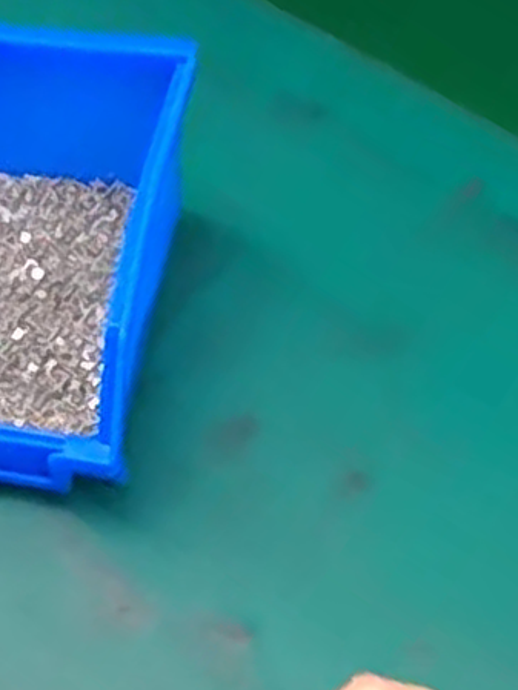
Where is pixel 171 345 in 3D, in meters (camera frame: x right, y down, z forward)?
(-0.032, 0.000, 0.373)

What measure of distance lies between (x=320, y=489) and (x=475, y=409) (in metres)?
0.06

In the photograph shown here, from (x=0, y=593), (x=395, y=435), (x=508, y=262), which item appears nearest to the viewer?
(x=0, y=593)

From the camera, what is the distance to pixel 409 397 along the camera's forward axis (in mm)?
366

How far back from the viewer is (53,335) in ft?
1.19

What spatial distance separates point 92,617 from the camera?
0.32 metres

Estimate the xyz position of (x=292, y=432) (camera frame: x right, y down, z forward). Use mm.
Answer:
(12, 30, 357)

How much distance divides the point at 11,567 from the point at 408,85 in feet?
0.81

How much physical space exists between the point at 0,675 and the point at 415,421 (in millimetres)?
163

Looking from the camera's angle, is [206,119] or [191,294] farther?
[206,119]

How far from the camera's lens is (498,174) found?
41.3 centimetres

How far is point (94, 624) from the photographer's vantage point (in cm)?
31.9

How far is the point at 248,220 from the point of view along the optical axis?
15.97 inches

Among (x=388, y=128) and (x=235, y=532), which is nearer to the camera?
(x=235, y=532)

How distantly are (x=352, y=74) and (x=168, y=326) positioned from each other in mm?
139

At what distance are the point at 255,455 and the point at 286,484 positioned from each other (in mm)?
15

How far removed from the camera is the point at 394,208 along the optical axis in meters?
0.41

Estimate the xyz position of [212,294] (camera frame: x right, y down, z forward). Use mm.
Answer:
(-17, -19, 387)

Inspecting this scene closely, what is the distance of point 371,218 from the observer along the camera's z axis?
1.325ft

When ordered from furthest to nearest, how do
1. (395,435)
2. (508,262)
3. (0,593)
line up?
(508,262) > (395,435) > (0,593)

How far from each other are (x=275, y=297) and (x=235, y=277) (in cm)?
1.7

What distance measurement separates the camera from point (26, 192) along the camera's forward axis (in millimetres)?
403

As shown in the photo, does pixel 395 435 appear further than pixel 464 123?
No
